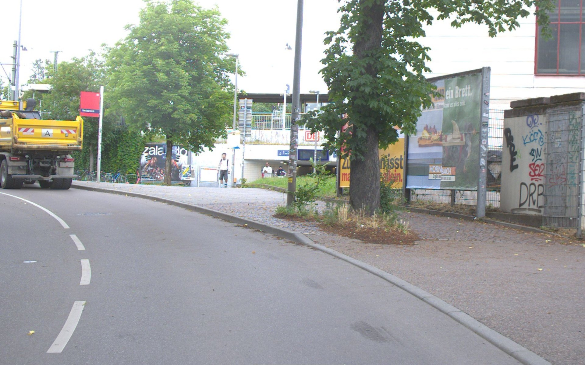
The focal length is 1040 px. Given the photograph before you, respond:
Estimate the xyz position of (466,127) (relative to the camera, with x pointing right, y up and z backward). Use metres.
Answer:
(3.94, 1.14, -23.46)

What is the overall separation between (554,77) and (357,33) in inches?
875

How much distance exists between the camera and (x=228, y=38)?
5638 cm

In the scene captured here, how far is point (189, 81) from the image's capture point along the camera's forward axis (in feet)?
176

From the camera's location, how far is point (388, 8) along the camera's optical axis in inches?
762

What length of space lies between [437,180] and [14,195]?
1538 centimetres

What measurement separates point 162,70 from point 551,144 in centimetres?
3547

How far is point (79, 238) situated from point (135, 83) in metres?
33.9

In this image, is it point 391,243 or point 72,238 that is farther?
point 72,238

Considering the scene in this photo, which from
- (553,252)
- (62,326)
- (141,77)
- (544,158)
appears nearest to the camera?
(62,326)

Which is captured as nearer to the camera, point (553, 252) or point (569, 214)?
point (553, 252)

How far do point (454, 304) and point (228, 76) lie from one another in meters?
49.3

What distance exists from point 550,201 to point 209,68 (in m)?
38.3

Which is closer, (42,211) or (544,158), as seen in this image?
(544,158)

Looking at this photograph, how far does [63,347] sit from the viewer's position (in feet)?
28.3

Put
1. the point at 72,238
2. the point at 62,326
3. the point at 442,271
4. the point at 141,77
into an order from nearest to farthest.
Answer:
the point at 62,326 → the point at 442,271 → the point at 72,238 → the point at 141,77

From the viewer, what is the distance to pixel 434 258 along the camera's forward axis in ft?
50.7

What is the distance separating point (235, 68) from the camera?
58.7m

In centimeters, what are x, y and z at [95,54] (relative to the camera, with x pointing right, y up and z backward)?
(-1362, 863, -7289)

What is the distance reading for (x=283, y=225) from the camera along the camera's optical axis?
20.8 metres

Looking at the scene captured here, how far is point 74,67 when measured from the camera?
2787 inches

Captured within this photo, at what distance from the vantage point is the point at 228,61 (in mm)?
56956

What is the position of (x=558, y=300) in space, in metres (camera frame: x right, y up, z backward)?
(2.80, -1.27, -10.94)
